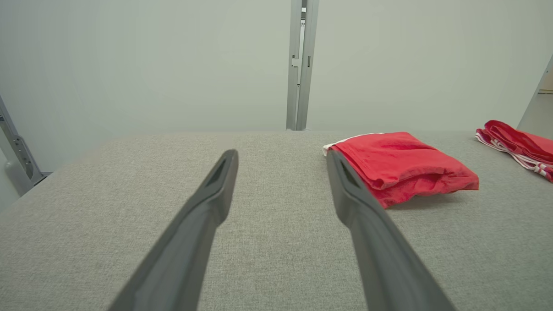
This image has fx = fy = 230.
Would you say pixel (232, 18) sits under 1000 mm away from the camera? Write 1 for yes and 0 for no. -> 1
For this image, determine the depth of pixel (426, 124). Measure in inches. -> around 34.7 in
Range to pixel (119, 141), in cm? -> around 47.1 cm
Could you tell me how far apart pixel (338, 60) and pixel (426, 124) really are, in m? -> around 0.463 m
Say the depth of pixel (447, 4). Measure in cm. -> around 66.6 cm
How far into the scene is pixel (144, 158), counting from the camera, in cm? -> around 39.8 cm
